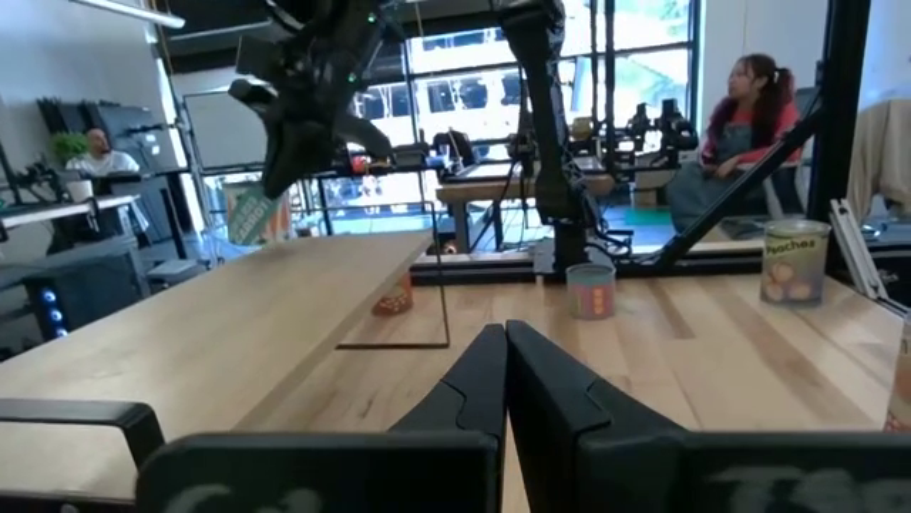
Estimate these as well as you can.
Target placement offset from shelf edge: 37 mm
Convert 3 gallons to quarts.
12 quarts

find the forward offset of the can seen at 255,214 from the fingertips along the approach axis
0.340 m

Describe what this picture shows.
A gripper's view of a wooden tabletop with several cans and a raised wooden board, with robot arms overhead and two people seated in the background of a bright room with large windows.

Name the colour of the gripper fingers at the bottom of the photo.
Black

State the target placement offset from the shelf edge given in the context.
The target placement offset from the shelf edge is 37 mm.

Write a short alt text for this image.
Robot arms above a wooden workbench with food cans in a bright workshop.

